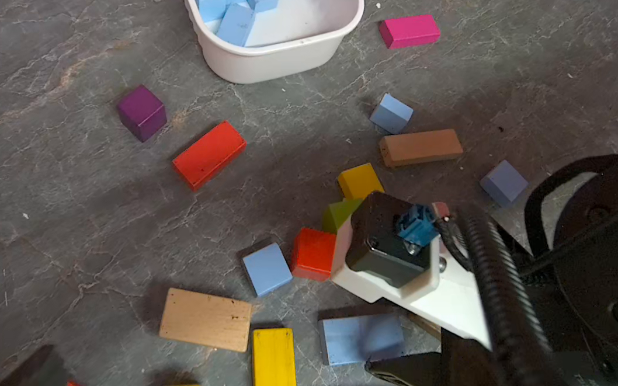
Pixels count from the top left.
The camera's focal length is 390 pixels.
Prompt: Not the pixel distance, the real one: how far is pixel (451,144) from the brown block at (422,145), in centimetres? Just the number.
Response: 3.1

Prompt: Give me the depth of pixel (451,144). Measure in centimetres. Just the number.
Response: 39.4

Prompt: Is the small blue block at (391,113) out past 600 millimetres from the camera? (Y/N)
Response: N.

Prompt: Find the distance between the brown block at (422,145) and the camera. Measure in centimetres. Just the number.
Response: 38.5

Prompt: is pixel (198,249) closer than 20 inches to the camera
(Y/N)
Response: Y.

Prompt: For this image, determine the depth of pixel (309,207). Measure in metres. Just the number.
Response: 0.353

